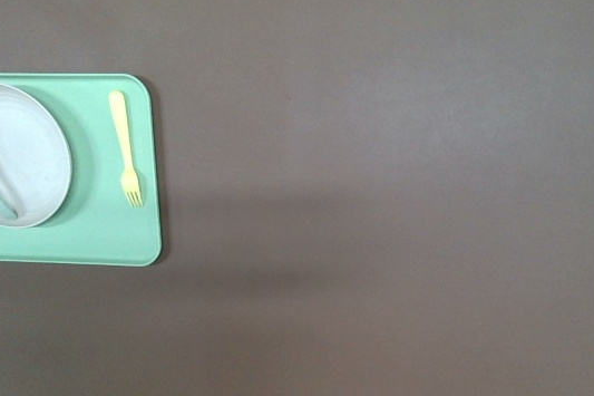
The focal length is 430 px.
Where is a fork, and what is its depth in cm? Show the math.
Location: (128, 179)
Edges: (114, 90), (134, 207)
Size in pixels = sqrt((134 - 114)^2 + (207 - 90)^2) = 119 px
Actual size ≈ 15.8 cm
Depth = focal length * actual size / size in pixels = 430 * 15.8 / 119 = 57.1 cm
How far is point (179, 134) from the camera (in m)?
0.592
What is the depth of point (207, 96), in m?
0.577
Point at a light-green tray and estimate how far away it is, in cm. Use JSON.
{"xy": [94, 229], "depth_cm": 63.5}
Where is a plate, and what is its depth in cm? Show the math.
Location: (22, 138)
Edges: (17, 89), (17, 227)
Size in pixels = 227 - 89 = 138 px
Actual size ≈ 19.4 cm
Depth = focal length * actual size / size in pixels = 430 * 19.4 / 138 = 60.4 cm
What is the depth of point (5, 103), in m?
0.594
